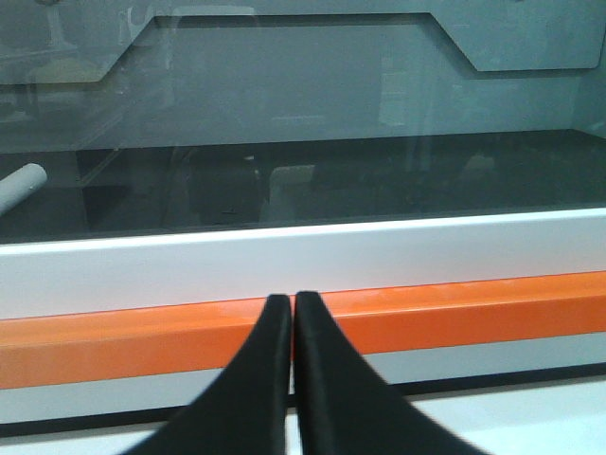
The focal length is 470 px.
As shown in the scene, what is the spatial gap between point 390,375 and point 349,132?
68.5cm

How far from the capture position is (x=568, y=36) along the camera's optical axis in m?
0.90

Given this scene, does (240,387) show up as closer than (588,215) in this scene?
Yes

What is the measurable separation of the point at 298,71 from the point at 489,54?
0.36 metres

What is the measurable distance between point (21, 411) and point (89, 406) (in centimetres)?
3.4

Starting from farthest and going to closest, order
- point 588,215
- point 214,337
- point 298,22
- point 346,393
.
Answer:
1. point 298,22
2. point 588,215
3. point 214,337
4. point 346,393

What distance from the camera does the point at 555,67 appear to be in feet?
2.97

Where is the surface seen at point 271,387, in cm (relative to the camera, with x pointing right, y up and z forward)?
(-0.3, -2.9, 7.5)

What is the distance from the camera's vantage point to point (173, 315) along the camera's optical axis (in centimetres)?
22.9

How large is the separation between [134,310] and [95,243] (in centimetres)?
3.9

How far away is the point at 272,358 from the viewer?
0.08 meters

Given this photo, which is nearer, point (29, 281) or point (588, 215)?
point (29, 281)

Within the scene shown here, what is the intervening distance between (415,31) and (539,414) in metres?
0.78

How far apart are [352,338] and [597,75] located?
98.8cm

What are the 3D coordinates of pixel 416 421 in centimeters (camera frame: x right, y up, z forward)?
(1.7, -3.0, 6.5)

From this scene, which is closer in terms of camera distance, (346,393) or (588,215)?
(346,393)

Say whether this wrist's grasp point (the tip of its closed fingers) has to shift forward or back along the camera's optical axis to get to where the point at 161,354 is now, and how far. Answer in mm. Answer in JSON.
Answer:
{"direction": "forward", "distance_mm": 99}

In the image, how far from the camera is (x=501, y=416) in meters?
0.26

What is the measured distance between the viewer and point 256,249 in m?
0.23

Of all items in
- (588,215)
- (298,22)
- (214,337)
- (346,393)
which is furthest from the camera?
(298,22)

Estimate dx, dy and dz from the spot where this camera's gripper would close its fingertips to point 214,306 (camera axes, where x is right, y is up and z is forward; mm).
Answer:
(-39, -20, 113)

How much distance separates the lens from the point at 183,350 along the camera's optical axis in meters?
0.22

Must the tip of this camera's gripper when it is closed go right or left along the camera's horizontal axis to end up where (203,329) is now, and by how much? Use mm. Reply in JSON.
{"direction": "left", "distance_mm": 42}

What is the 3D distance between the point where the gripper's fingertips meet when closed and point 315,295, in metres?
0.01

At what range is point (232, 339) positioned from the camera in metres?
0.22

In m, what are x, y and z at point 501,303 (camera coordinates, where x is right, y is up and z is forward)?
(0.105, -0.049, 0.236)

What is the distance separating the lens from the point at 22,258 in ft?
0.71
